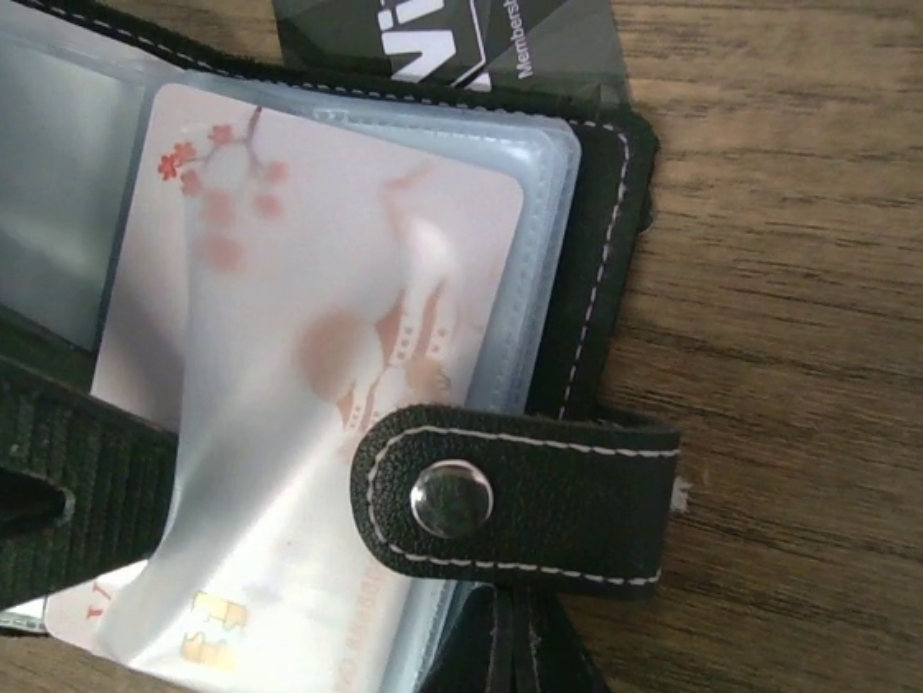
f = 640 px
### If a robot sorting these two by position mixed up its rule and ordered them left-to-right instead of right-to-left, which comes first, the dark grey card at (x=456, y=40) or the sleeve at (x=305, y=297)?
the sleeve

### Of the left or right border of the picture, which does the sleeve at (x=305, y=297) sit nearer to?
left

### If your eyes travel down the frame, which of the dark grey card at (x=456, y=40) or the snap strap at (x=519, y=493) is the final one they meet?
the snap strap

